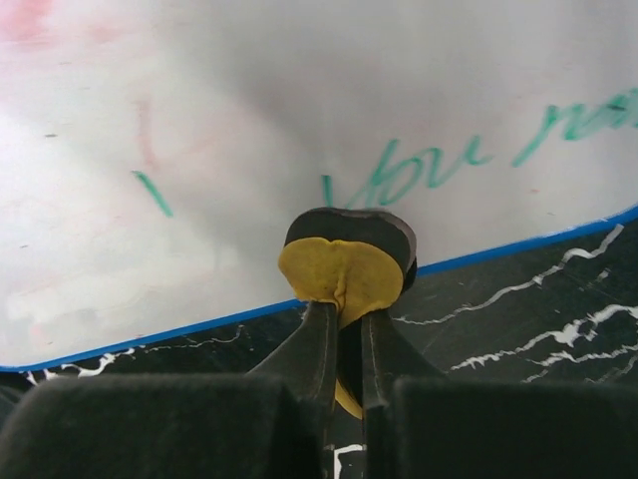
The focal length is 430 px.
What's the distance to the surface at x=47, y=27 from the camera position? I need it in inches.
5.9 inches

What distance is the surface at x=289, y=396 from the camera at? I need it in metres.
0.041 metres

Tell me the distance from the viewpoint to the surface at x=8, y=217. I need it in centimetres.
19.0 centimetres

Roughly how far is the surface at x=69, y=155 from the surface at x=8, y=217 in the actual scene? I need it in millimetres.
46 millimetres

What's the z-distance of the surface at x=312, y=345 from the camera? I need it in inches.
3.7 inches

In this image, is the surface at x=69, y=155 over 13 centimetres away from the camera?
yes

